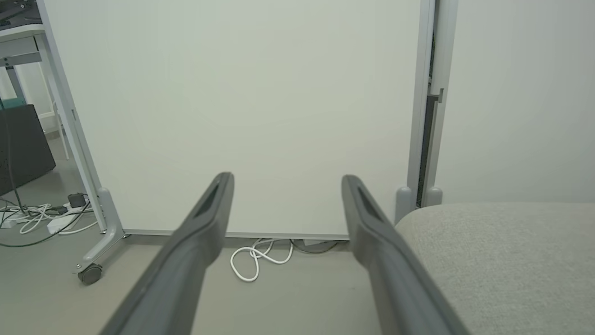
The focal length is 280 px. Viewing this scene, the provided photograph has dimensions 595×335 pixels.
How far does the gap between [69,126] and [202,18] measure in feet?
2.329

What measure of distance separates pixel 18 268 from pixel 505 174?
1.572 metres

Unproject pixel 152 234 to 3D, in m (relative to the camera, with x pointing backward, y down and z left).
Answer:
(-0.950, 0.236, 0.514)

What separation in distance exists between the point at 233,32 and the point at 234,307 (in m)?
0.704

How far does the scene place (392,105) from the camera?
684mm

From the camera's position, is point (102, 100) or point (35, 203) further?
point (35, 203)

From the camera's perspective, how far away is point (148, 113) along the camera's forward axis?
30.50 inches

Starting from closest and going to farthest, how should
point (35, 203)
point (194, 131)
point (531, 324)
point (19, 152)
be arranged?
point (531, 324)
point (194, 131)
point (35, 203)
point (19, 152)

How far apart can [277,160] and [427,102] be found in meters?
0.416

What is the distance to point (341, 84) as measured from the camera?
680 millimetres

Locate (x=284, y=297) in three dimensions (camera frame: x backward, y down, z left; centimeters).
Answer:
(-74.3, 35.3, 3.8)

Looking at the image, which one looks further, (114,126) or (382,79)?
(114,126)

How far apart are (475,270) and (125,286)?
914 millimetres

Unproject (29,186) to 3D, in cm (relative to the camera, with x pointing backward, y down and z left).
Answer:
(-165.1, 12.4, 172.0)

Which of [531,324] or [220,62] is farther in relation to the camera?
[220,62]

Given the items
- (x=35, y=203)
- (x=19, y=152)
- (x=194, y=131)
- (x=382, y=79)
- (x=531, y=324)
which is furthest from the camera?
(x=19, y=152)

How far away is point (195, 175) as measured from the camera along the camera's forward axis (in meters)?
0.833

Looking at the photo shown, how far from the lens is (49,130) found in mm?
2458

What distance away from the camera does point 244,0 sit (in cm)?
63.6

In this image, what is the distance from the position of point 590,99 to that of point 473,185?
12.42 inches

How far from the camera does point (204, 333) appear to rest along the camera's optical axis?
0.653 meters

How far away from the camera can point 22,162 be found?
5.508ft

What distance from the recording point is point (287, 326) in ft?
2.169
